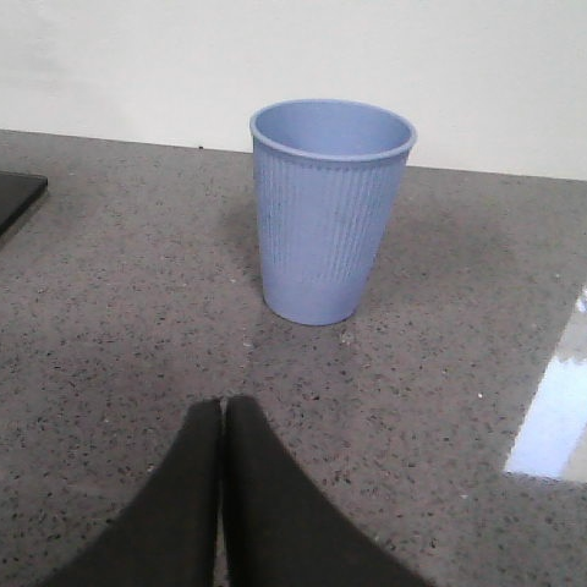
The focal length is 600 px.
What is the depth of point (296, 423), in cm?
27.7
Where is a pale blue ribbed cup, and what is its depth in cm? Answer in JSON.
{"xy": [330, 158], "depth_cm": 26.2}
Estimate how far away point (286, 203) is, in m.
0.285
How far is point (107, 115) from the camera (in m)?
0.550
